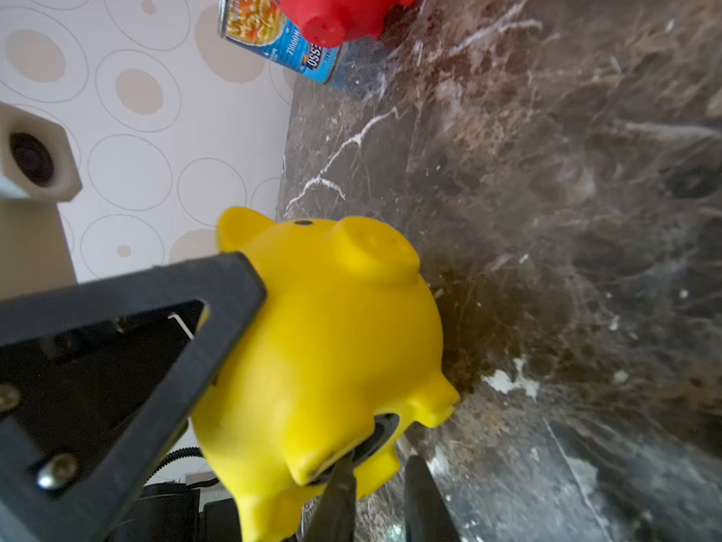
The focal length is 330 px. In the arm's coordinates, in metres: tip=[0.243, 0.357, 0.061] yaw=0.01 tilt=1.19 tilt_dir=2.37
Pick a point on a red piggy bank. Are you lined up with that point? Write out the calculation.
Red piggy bank: at (335, 20)
Going straight down, the gripper lands at: (505, 454)
Offset right in the picture ≈ -0.060 m
Offset up in the picture ≈ 0.224 m
Picture right, in the arm's axes = (cos(yaw), sin(yaw)) = (cos(0.01), sin(0.01)) = (1.000, 0.010)
Picture up, in the arm's axes = (-sin(yaw), cos(yaw)) = (-0.010, 1.000)
Move = offset right × picture right + offset up × picture up = -0.060 × (1.000, 0.010) + 0.224 × (-0.010, 1.000) = (-0.062, 0.223) m
New position = tip + move = (0.243, 0.357) + (-0.062, 0.223) = (0.181, 0.580) m
Distance to move = √((-0.062)² + 0.223²) = 0.231 m
Lined up (within 0.02 m)? 0.231 ≥ 0.02, so no
